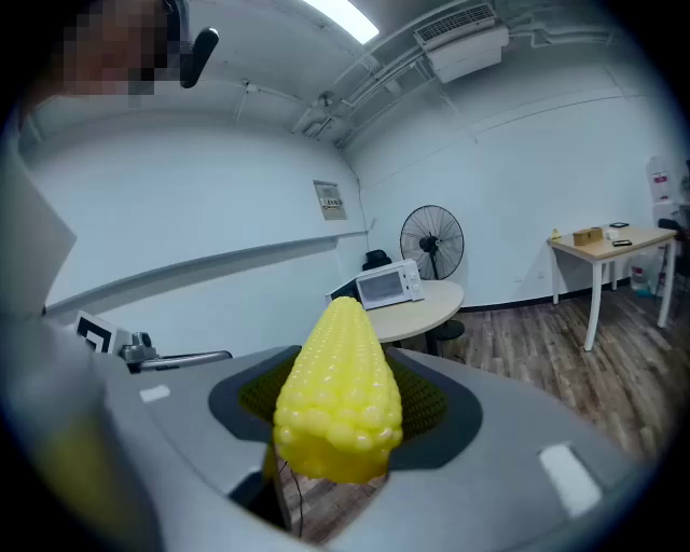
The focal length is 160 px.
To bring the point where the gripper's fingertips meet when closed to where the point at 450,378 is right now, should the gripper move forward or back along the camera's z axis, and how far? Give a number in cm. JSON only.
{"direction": "back", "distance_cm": 4.5}

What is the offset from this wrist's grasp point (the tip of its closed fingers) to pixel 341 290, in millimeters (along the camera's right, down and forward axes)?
(-16, 58, 817)

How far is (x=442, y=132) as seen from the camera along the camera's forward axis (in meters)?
1.480

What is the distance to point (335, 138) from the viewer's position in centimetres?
220.1

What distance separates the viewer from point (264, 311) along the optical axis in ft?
4.643

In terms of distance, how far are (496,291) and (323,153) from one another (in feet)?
9.920

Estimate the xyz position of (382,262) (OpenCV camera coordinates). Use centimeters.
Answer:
(54.9, -13.0, 237.7)

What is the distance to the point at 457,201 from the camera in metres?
1.654

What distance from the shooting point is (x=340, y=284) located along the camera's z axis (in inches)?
83.56

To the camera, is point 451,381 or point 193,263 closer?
point 451,381

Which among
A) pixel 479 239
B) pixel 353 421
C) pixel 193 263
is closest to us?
pixel 353 421

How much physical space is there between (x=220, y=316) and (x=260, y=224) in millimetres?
878

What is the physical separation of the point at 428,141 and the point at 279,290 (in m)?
2.552

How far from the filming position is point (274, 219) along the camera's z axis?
1.472 metres

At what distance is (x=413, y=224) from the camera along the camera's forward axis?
159.5 centimetres

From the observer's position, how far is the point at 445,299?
0.889 m

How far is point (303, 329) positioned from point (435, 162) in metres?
2.559

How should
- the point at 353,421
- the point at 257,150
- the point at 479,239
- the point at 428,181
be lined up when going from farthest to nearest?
the point at 428,181
the point at 479,239
the point at 257,150
the point at 353,421

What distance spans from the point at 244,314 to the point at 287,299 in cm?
44.5

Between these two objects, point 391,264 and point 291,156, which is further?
point 291,156

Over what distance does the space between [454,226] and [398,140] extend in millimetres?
1534

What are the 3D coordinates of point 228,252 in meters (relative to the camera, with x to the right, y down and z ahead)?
(-0.954, -0.150, 1.154)

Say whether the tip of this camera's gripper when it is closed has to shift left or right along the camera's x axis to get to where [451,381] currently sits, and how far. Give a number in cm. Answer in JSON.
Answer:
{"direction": "right", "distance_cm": 5.8}

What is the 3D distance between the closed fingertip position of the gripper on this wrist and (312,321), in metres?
1.755

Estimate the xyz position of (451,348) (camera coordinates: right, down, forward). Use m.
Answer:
(1.094, 0.803, 1.414)

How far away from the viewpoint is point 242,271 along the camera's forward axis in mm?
1329

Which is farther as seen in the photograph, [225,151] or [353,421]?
[225,151]
